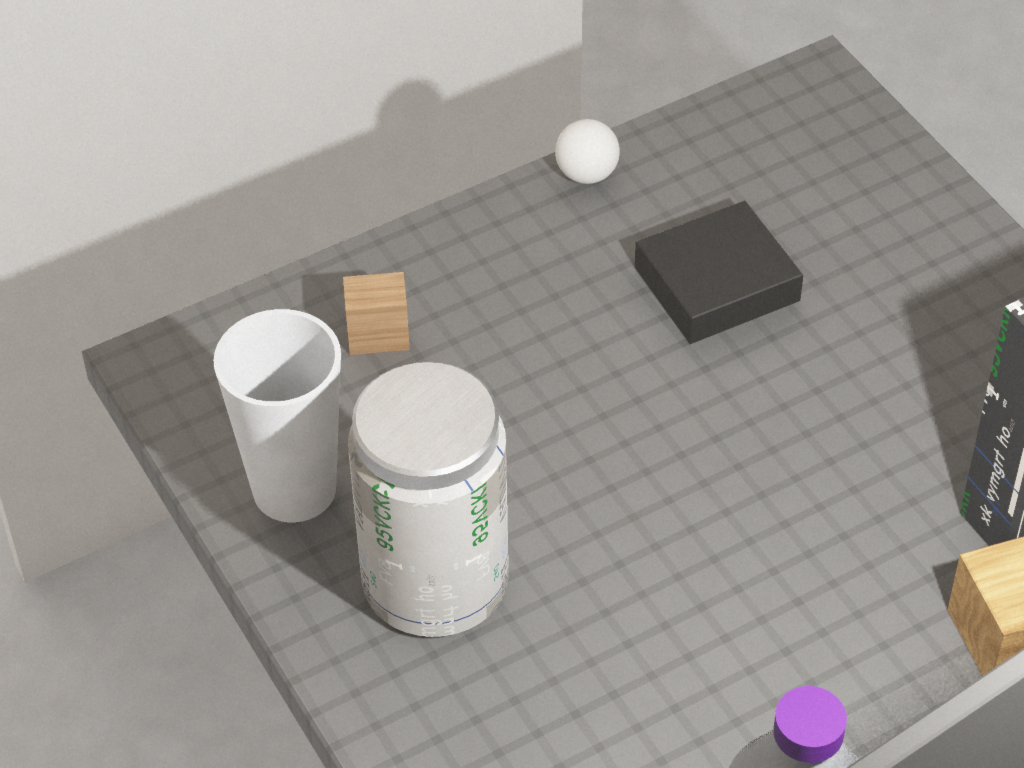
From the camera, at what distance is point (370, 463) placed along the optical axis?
47.59 inches

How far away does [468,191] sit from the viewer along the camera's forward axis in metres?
1.519

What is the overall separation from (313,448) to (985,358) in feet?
1.330

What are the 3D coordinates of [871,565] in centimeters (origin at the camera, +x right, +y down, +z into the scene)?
(19.7, 9.9, 133.4)

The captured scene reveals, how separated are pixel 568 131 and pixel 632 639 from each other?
35.3 centimetres

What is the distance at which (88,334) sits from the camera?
1.938 meters

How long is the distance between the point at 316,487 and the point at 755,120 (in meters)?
0.409

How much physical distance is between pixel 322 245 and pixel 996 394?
858mm

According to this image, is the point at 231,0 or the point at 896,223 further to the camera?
the point at 231,0

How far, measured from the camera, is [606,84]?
250.3 centimetres

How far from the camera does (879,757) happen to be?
2.450ft

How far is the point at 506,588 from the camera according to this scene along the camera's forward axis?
131.9 cm

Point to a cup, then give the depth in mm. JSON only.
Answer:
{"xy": [288, 430], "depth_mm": 1282}

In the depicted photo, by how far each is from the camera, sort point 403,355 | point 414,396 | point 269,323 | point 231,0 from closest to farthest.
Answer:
point 414,396 → point 269,323 → point 403,355 → point 231,0

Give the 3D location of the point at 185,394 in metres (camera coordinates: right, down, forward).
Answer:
(-0.190, 0.006, 1.417)

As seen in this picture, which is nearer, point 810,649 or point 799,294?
point 810,649

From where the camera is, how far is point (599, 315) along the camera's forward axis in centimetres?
145.2

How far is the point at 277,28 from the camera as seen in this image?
1.815 m

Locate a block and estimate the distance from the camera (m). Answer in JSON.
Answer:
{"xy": [376, 313], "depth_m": 1.409}
